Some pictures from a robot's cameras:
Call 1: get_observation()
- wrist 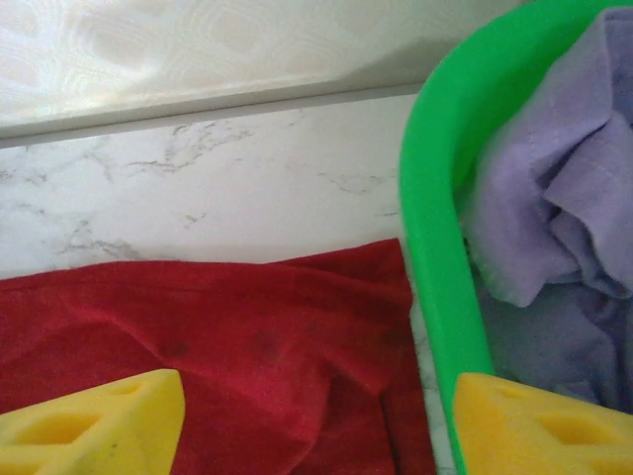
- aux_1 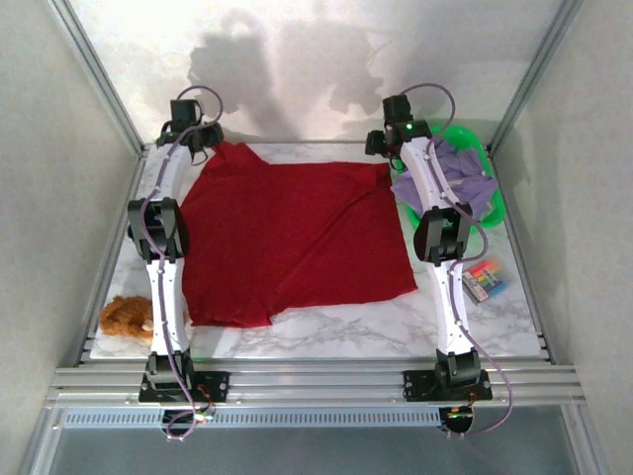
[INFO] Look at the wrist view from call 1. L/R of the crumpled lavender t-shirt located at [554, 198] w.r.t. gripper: right
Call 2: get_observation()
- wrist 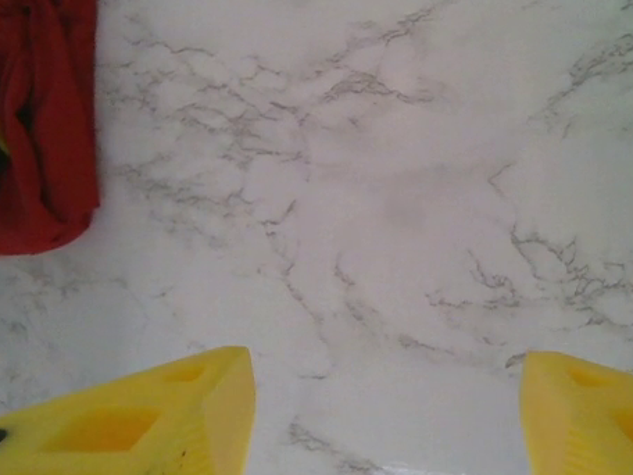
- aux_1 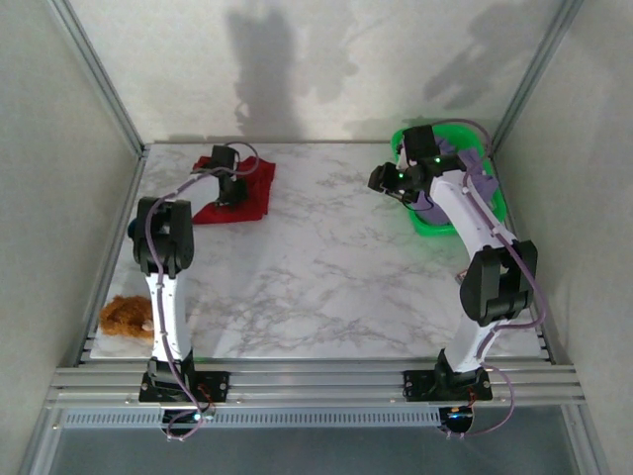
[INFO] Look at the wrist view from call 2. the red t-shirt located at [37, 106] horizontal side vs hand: left
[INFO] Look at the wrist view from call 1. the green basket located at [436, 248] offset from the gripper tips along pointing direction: 41 millimetres
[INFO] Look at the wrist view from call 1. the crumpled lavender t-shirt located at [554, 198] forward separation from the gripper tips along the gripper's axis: 52 millimetres
